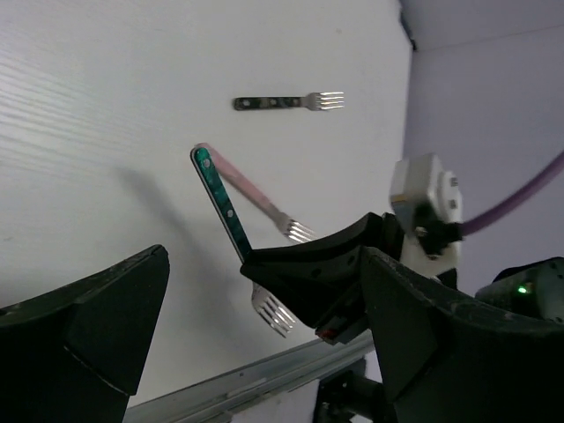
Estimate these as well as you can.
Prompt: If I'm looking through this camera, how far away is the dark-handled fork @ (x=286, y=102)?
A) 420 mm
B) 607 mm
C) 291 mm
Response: A

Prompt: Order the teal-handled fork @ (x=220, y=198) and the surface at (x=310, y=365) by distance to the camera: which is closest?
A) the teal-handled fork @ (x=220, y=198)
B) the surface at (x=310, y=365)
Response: A

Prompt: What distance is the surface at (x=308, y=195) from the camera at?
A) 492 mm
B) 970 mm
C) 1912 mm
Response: A

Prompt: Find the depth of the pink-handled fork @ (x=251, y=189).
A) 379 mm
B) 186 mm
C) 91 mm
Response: A

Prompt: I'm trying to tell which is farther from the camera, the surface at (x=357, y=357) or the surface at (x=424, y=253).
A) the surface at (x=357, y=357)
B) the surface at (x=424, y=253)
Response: A

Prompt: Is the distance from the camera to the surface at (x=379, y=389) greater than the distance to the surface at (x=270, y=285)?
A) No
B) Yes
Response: B

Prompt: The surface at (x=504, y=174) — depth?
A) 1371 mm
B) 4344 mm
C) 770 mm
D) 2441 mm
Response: C

